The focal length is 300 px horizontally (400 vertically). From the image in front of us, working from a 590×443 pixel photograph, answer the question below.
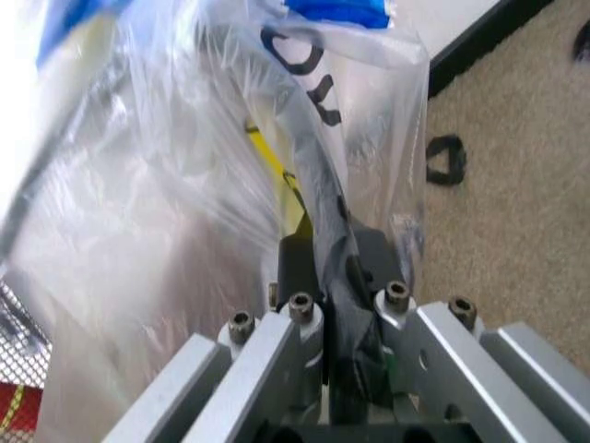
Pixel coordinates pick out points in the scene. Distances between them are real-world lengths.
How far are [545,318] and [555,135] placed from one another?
17.2cm

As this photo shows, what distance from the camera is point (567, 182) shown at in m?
0.338

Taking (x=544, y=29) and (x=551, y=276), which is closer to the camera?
(x=551, y=276)

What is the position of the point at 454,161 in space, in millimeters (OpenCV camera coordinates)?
(231, -67, 419)

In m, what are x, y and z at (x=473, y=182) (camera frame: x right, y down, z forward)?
(0.243, -0.043, 0.396)

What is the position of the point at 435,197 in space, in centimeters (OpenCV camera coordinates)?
(20.3, -3.0, 41.9)

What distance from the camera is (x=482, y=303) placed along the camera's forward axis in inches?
13.60

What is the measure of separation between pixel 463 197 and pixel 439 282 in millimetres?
94

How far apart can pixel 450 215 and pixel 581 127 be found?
0.156 meters

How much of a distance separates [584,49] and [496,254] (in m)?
0.225

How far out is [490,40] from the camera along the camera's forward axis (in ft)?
1.397

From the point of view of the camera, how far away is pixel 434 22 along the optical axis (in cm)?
39.8

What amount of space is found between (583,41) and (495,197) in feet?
0.594

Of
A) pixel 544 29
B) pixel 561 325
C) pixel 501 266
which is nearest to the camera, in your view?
pixel 561 325

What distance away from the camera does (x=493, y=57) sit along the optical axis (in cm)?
43.0

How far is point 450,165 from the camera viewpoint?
0.421 meters

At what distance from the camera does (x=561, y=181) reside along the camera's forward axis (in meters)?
0.341

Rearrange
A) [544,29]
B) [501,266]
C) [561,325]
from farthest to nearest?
[544,29]
[501,266]
[561,325]

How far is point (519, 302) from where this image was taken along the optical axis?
12.83 inches

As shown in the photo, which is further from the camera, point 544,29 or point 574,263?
point 544,29

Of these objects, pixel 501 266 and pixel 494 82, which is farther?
pixel 494 82

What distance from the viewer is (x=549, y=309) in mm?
309

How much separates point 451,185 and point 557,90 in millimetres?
146
